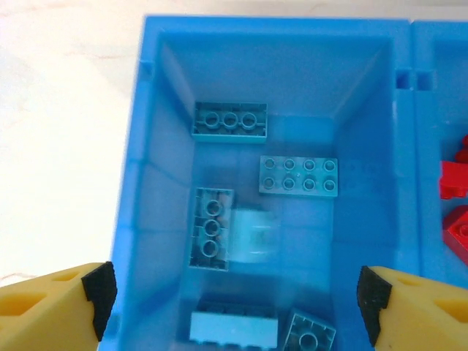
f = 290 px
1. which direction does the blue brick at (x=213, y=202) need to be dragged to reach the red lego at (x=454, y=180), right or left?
right
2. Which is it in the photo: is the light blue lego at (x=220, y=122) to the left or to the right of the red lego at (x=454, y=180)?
left
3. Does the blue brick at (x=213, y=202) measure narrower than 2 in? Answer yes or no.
yes
